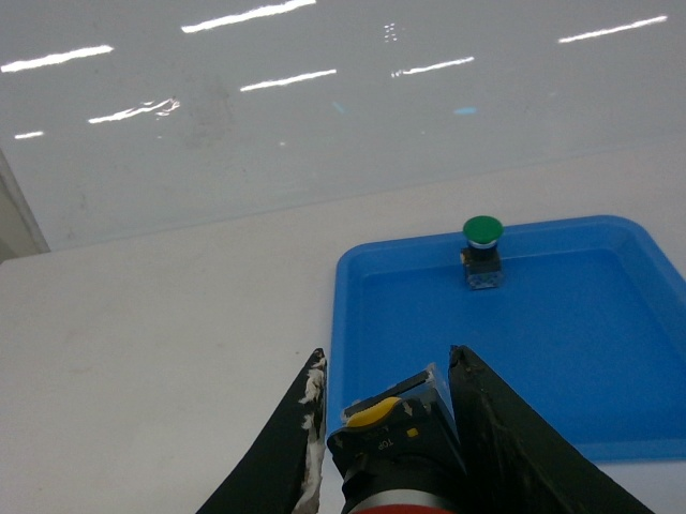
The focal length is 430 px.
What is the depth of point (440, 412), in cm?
8.8
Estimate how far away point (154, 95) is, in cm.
60.7
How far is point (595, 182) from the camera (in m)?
0.56
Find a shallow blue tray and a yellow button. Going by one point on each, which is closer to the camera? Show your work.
Shallow blue tray: at (582, 329), depth ≈ 40.4 cm
Yellow button: at (368, 417), depth ≈ 8.9 cm
Compare the depths: 8.9 < 40.4
Closer: yellow button
